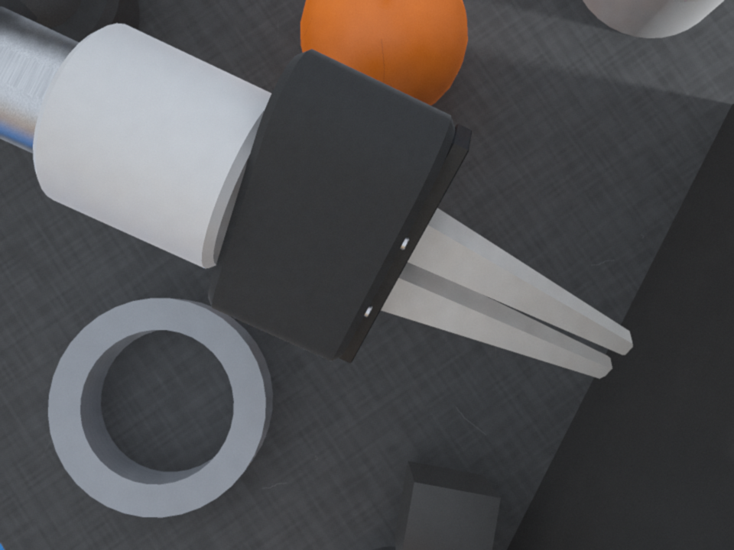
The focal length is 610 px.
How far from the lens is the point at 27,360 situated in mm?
326

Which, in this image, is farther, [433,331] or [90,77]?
[433,331]

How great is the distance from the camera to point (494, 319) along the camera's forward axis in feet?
0.770

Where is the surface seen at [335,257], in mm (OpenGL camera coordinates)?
(-11, 6, -212)

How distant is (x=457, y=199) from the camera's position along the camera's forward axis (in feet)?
1.092

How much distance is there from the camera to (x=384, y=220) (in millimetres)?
200

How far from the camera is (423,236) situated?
0.717 feet

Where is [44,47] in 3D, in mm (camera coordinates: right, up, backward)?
(-111, 78, -209)

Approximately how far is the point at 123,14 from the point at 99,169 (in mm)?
158

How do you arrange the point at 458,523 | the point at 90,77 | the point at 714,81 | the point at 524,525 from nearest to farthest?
the point at 90,77
the point at 458,523
the point at 524,525
the point at 714,81

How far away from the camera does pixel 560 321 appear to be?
9.07 inches

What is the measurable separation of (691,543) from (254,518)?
8.33 inches

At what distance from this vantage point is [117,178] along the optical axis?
0.651ft

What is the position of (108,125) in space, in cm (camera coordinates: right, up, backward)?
(-8.2, 4.8, -19.4)

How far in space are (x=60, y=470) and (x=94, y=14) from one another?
0.773 feet

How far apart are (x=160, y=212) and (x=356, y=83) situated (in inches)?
3.04

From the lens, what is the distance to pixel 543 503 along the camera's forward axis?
308mm

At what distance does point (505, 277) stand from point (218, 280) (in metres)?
0.107

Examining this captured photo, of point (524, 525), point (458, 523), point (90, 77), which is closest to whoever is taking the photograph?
point (90, 77)

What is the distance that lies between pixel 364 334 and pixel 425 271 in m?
0.036

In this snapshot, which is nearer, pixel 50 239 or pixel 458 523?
pixel 458 523

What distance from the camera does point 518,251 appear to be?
33.1 cm
